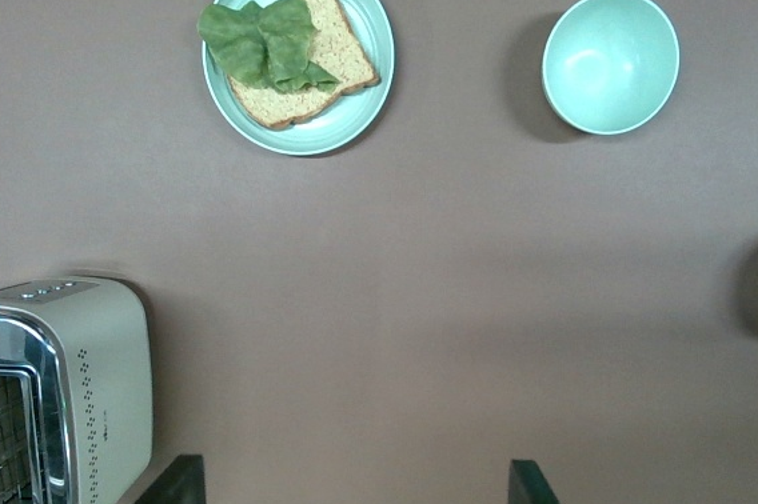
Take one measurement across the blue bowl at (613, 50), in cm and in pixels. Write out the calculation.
Actual size ≈ 13.2 cm
Opposite edges: (542, 62), (678, 62)
Size in pixels = 678 − 542 = 136 px
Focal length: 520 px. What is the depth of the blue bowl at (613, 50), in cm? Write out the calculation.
Depth = focal length × actual size ÷ size in pixels = 520 × 13.2 ÷ 136 = 50.5 cm
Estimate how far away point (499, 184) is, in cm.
58.3
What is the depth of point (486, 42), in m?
0.556
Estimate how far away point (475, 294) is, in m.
0.605
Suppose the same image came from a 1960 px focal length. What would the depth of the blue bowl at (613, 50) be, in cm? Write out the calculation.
Depth = focal length × actual size ÷ size in pixels = 1960 × 13.2 ÷ 136 = 190.2 cm
